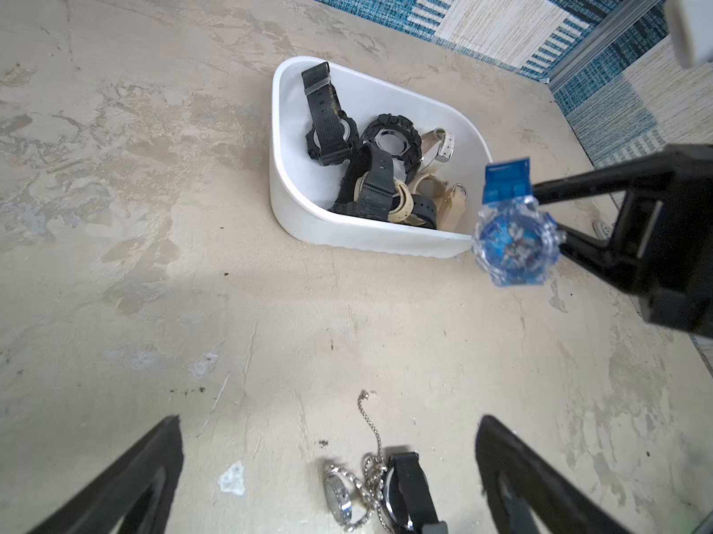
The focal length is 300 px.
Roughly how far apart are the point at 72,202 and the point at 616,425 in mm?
568

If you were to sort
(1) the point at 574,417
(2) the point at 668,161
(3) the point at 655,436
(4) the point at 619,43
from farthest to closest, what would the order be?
(4) the point at 619,43 > (3) the point at 655,436 > (1) the point at 574,417 > (2) the point at 668,161

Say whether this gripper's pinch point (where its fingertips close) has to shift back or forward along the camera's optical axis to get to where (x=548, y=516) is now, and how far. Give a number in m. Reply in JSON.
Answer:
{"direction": "back", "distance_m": 0.021}

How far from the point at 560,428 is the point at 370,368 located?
22.4 cm

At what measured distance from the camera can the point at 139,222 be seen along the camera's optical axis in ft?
0.688

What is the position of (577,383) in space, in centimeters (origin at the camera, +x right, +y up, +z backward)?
(25.1, -12.4, -36.9)

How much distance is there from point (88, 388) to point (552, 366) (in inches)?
16.78

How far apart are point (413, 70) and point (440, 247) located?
33.6 centimetres

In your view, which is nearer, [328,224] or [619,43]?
[328,224]

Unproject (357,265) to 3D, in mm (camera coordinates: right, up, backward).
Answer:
(-1, 2, -286)

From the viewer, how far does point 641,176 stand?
0.546 ft

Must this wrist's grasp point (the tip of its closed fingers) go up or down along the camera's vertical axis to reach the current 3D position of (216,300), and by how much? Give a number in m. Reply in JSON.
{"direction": "up", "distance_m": 0.025}

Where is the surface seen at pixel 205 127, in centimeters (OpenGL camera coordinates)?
(-14.1, 12.2, -26.4)

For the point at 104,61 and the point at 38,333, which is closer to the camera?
the point at 38,333

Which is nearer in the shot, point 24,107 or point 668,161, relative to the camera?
point 668,161

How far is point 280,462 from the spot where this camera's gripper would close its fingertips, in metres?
0.135

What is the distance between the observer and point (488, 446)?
9.7cm

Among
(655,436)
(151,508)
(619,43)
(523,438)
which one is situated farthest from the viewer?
(619,43)

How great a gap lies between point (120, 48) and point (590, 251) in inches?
15.88

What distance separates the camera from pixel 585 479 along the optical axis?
1.050 ft

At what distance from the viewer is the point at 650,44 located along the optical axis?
58.9cm

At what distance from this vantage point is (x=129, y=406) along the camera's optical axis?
0.172 meters

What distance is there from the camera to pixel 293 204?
0.212 metres

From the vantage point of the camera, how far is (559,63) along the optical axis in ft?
2.287

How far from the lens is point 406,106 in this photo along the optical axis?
0.322 metres

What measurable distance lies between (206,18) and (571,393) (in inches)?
22.32

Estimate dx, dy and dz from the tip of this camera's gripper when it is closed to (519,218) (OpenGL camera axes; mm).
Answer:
(88, 71, -58)
